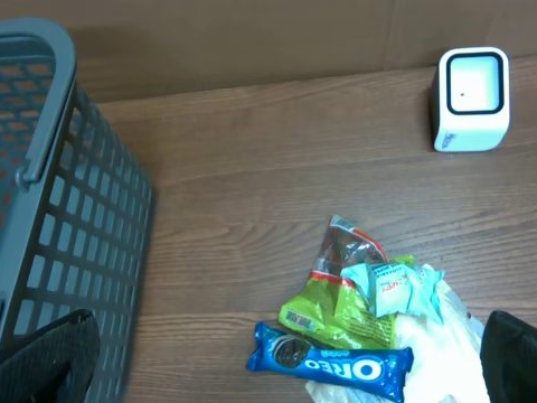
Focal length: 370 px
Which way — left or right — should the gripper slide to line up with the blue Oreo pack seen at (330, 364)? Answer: right
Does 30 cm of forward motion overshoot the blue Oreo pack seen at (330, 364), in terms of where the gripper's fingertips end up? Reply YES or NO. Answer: YES.
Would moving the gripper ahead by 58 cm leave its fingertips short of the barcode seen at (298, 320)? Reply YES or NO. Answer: NO.
